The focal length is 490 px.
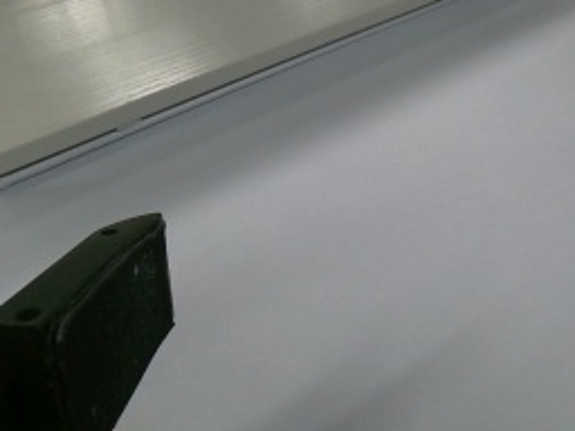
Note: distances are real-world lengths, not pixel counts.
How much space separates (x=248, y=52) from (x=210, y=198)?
0.080 meters

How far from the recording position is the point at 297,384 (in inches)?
5.53

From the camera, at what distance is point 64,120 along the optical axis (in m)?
0.200

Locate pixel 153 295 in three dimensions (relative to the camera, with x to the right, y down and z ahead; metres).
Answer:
(-0.025, 0.015, 0.093)

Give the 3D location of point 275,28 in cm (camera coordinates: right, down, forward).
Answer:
(-0.5, -9.2, 24.4)

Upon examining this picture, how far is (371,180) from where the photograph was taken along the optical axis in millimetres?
193

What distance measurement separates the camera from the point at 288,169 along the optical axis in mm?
199

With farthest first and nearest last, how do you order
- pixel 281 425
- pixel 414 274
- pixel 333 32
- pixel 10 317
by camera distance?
pixel 333 32, pixel 414 274, pixel 281 425, pixel 10 317

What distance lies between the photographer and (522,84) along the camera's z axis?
23.3 cm

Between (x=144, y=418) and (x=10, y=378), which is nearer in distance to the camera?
(x=10, y=378)

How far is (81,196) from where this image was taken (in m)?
0.193

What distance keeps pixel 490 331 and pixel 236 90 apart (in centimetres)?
15.5

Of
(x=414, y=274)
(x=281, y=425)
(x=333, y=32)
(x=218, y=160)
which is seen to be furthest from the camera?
(x=333, y=32)

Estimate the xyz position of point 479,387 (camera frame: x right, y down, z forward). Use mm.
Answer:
(56, 50, 137)

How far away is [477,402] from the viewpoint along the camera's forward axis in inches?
5.27

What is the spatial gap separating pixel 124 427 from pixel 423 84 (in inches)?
7.59

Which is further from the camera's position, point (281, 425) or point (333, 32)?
point (333, 32)

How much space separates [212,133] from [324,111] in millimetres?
51

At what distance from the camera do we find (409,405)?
0.135 m

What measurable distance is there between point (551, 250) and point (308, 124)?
11.2 cm

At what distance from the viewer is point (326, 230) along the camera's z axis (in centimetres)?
17.8

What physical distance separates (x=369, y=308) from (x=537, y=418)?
0.058 metres

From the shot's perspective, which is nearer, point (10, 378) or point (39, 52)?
point (10, 378)
